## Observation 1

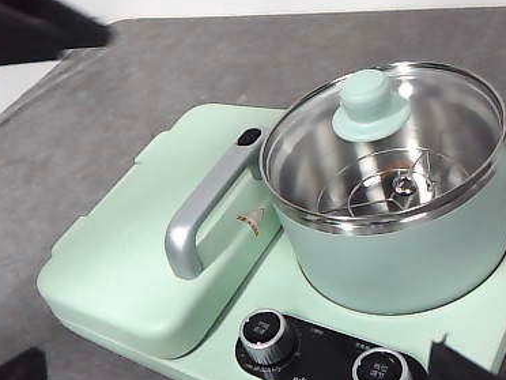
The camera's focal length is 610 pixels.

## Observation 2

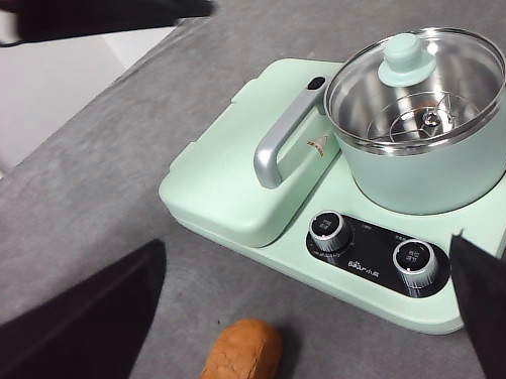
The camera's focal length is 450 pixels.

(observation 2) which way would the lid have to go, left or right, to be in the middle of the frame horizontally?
Left.
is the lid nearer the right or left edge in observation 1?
Right.
